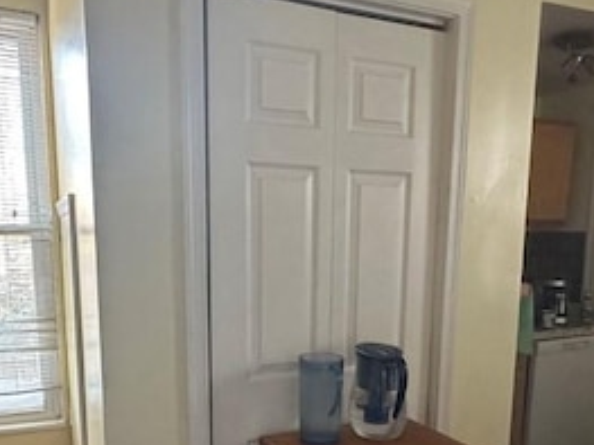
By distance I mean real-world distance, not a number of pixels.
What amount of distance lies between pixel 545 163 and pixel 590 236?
549mm

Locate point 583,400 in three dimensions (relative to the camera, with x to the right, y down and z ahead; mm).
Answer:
(1745, 1106, 3140)

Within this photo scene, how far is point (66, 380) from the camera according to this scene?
2.55m

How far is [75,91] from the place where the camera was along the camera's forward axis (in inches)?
62.7

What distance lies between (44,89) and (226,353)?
1755mm

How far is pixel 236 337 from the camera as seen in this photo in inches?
60.5

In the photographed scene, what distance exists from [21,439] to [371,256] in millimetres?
1960

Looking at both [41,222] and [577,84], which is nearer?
[41,222]

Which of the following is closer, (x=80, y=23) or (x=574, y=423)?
(x=80, y=23)

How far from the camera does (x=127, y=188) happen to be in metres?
1.40

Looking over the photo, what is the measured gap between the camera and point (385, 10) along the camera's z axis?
1783 millimetres

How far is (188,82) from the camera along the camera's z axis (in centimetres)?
148

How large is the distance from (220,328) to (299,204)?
1.44 feet

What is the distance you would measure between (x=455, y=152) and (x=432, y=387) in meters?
0.79

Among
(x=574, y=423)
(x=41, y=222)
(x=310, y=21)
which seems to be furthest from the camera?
(x=574, y=423)

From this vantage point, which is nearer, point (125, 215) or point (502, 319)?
point (125, 215)

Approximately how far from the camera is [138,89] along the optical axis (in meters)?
1.43

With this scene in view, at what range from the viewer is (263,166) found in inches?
63.2

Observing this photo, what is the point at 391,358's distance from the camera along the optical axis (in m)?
1.44

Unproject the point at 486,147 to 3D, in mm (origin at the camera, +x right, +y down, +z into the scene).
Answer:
(629, -217, 1886)

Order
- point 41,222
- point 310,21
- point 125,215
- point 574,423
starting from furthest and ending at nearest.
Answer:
1. point 574,423
2. point 41,222
3. point 310,21
4. point 125,215

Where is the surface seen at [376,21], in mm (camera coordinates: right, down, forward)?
(236, -568, 1781)

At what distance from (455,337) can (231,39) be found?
1.16 meters
